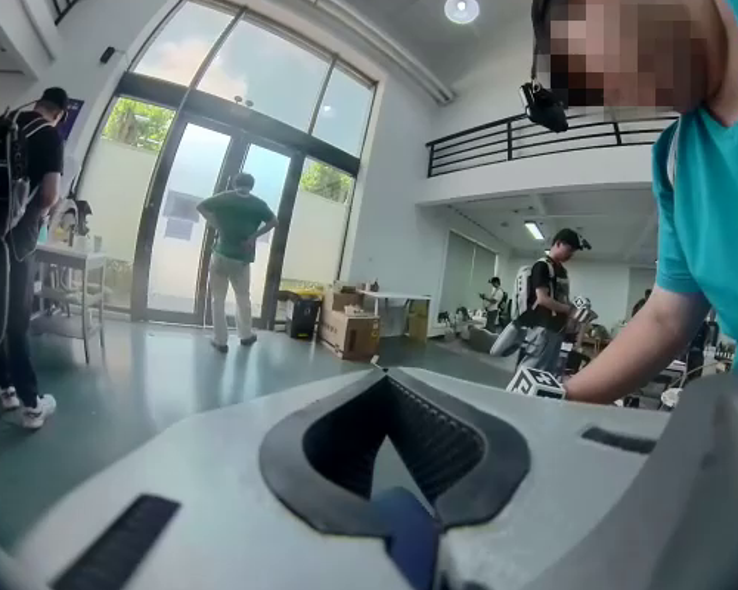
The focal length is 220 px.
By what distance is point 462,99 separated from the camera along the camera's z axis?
310.7 centimetres

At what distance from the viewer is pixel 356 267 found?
3376mm

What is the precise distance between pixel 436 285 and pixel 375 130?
3.238 meters

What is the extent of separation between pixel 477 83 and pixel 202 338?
5.925 metres

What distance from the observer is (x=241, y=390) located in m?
1.528

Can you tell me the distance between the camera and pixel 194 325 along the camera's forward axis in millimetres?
2396

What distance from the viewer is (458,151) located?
324.8 centimetres

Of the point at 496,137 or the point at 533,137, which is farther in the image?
the point at 496,137

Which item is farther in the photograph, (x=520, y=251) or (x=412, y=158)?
(x=520, y=251)

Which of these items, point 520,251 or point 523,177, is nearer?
point 523,177

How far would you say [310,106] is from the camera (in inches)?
103.25

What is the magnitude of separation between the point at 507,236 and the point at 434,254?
2960mm

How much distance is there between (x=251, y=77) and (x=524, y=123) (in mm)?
4092

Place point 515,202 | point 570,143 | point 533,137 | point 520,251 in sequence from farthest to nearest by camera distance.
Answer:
1. point 520,251
2. point 515,202
3. point 533,137
4. point 570,143

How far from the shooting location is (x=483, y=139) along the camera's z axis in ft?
9.364

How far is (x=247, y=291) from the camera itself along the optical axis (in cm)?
216.3

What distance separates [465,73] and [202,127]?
4853 mm

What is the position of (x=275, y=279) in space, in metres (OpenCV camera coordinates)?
(-1.246, -0.184, 2.869)

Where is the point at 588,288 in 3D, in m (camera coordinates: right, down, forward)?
(6.121, 0.052, 4.707)

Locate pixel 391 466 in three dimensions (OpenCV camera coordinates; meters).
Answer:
(0.118, 1.003, 1.161)

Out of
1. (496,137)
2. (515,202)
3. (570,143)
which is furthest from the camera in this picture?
(515,202)

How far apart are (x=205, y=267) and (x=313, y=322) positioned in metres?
1.512

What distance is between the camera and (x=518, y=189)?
2.353 metres
